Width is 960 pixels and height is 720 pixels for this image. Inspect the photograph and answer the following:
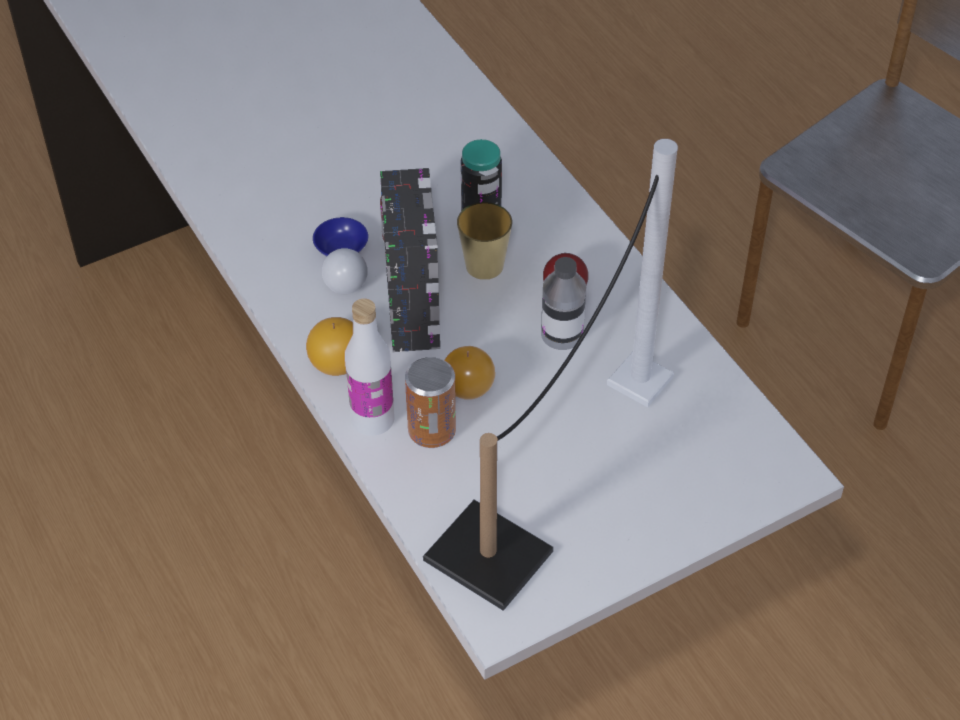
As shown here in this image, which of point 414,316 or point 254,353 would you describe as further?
point 254,353

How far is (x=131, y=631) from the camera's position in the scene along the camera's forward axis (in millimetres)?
3228

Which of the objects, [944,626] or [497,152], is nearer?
[497,152]

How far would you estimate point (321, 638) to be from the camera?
3218 millimetres

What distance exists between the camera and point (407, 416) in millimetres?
2308

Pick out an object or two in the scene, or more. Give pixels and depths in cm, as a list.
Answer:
- cup (484,238): 254.1 cm
- box (411,259): 229.2 cm

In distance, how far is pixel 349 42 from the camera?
113.16 inches

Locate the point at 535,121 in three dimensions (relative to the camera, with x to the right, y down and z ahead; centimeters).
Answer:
(13.4, -57.7, 413.6)

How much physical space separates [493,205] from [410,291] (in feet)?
0.768

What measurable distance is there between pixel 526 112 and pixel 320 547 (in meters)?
1.332

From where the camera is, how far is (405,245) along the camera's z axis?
89.57 inches

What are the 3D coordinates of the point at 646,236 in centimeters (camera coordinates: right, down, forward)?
(21.1, -15.7, 216.7)

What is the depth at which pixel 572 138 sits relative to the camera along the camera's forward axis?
13.443 feet

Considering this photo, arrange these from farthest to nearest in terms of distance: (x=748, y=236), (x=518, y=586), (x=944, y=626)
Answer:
(x=748, y=236) > (x=944, y=626) > (x=518, y=586)

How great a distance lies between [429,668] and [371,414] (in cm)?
100.5

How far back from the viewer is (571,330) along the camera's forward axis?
7.904 feet

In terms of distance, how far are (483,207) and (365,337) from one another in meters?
0.386

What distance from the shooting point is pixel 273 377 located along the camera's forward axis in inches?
142.72
